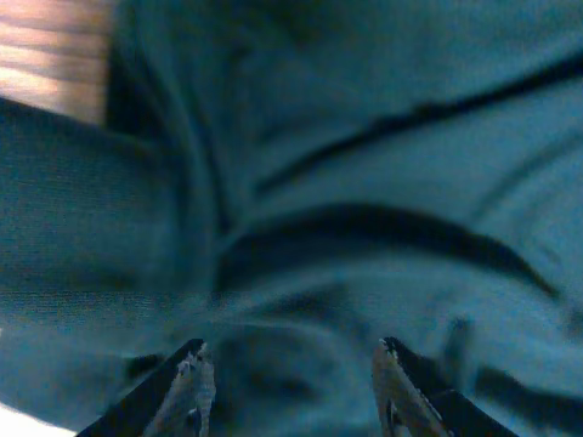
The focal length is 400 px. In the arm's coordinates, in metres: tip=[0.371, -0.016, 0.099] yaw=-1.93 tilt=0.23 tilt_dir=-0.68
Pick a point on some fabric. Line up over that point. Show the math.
Fabric: at (372, 169)
Spot straight below the gripper: (275, 236)
Gap right in the image ~ 0.047 m
Gap up in the image ~ 0.034 m
Image right, in the arm's axes = (cos(yaw), sin(yaw)) = (cos(-1.93), sin(-1.93)) = (-0.352, -0.936)
Image up, in the arm's axes = (-sin(yaw), cos(yaw)) = (0.936, -0.352)
Move = gap right * image right + gap up * image up = 0.047 * (-0.352, -0.936) + 0.034 * (0.936, -0.352) = (0.015, -0.056) m
New position = tip + move = (0.371, -0.016) + (0.015, -0.056) = (0.386, -0.072) m
Distance to move = sqrt(0.015**2 + (-0.056)**2) = 0.058 m
Already lined up (within 0.02 m)? 0.058 >= 0.02, so no
